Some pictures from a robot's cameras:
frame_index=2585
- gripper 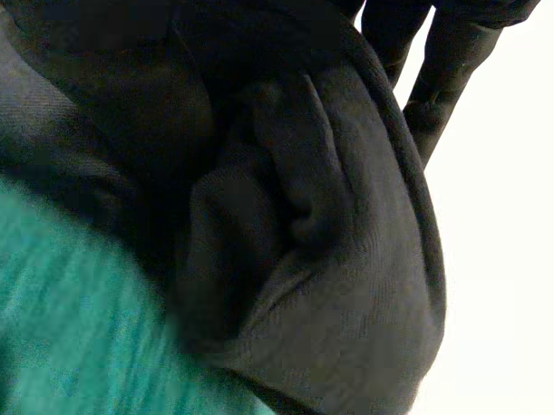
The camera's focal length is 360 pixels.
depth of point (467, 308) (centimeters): 46.8
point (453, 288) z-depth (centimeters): 47.2
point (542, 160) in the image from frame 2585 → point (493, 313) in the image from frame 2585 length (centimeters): 22.2
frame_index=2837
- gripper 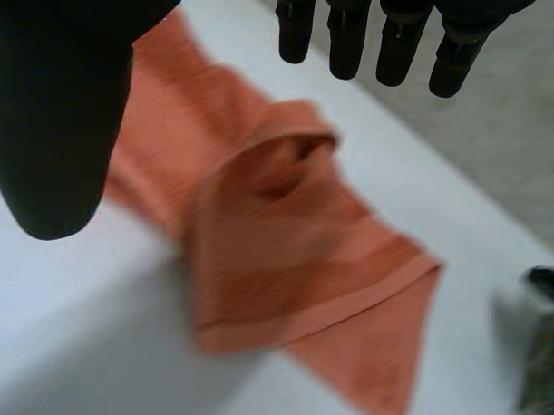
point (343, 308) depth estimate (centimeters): 24.9
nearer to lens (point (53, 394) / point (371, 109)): point (53, 394)
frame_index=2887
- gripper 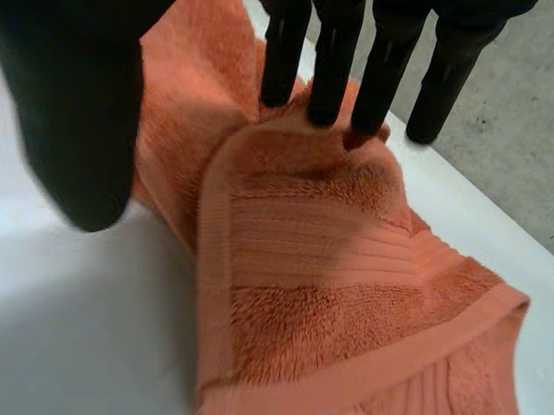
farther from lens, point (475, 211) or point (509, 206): point (509, 206)
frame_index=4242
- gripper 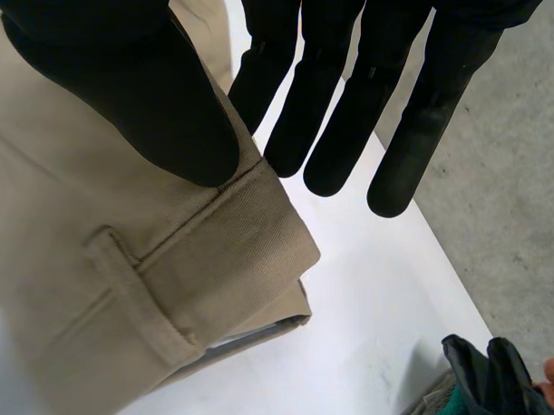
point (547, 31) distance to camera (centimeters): 55.9
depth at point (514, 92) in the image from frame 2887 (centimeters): 50.9
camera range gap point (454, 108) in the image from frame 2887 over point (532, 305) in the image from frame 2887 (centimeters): 24.1
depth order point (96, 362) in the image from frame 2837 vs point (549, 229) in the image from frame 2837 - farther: point (549, 229) in the image from frame 2837
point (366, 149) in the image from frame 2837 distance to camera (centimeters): 47.2
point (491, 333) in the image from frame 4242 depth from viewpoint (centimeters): 66.9
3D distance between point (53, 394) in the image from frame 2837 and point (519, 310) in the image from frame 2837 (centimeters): 42.8
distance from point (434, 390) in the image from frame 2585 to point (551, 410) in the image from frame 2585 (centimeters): 14.3
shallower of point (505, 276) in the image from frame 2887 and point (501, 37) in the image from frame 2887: point (505, 276) in the image from frame 2887
